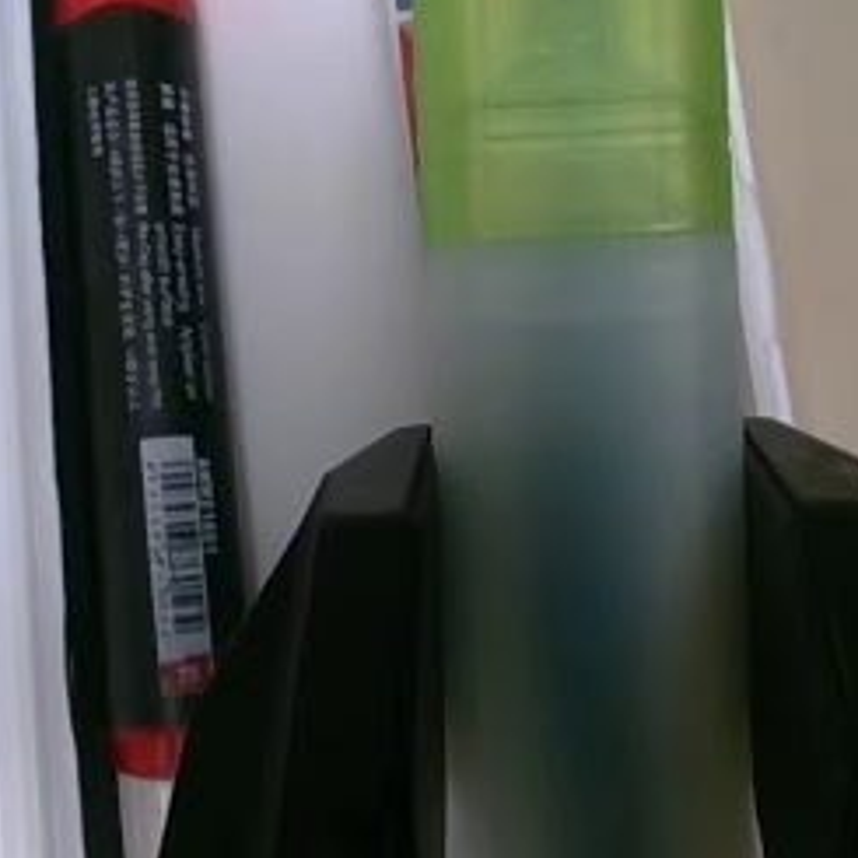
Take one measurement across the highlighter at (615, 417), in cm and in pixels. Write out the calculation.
Actual size ≈ 2.4 cm
Endpoints: (435, 425), (743, 412)
Size in the image = √((743 - 435)² + (425 - 412)²) = 308 px
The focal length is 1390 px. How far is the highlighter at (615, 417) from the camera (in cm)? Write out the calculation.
Depth = focal length × actual size / size in the image = 1390 × 2.4 / 308 = 10.8 cm
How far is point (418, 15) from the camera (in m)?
0.109
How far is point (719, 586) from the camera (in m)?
0.108
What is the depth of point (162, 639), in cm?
15.7
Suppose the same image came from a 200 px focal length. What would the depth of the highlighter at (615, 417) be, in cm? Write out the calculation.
Depth = focal length × actual size / size in the image = 200 × 2.4 / 308 = 1.6 cm
